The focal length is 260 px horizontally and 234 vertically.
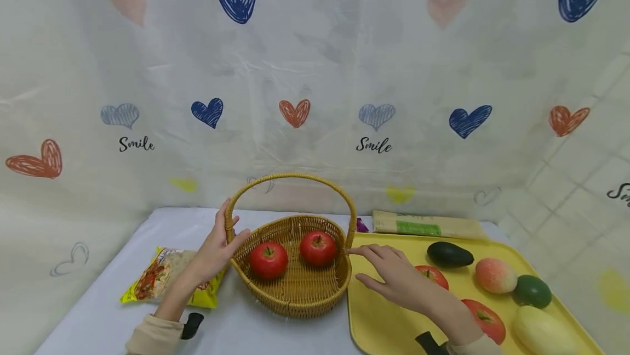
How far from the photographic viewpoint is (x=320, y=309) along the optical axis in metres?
0.502

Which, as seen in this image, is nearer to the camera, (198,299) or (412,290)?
(412,290)

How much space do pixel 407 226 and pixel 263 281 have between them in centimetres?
40.5

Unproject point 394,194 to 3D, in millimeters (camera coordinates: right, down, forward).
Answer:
(221, 51, 733)

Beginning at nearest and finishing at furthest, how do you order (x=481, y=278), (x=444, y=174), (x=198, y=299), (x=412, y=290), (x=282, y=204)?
(x=412, y=290) → (x=198, y=299) → (x=481, y=278) → (x=444, y=174) → (x=282, y=204)

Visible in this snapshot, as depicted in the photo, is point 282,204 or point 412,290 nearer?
point 412,290

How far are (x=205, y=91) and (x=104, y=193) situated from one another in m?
0.357

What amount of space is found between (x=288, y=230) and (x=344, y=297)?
0.218 m

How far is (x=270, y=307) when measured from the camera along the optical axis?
521mm

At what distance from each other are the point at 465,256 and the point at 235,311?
1.660 feet

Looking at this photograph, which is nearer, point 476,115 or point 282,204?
point 476,115

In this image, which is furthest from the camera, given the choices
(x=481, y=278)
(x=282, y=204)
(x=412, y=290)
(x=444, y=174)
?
(x=282, y=204)

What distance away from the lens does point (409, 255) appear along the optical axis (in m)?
0.655

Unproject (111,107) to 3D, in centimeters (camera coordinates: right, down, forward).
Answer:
(-43.9, -16.8, 52.5)

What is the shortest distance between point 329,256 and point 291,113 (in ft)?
1.255

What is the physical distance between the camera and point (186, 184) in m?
0.724

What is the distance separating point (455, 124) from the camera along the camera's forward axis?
1.996 feet

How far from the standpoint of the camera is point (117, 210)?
62.6 centimetres

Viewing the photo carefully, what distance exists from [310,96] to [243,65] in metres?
0.168

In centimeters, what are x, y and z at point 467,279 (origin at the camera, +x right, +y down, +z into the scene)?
(34.1, 25.4, 60.7)

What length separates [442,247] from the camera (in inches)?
24.41

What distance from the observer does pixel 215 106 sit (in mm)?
616

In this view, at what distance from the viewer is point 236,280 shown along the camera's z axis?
57.6cm
